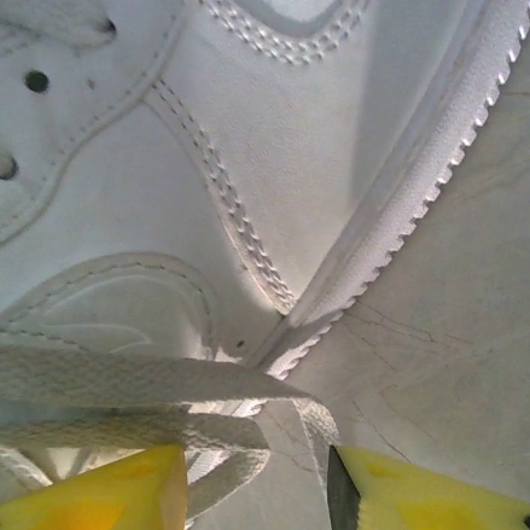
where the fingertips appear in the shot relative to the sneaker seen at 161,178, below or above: below
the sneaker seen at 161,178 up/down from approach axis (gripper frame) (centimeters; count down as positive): -5
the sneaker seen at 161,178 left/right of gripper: left
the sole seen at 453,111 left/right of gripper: right
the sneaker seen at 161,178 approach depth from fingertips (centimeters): 1
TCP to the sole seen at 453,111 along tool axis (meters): 0.03
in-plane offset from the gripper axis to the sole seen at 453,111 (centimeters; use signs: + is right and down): 4, -6
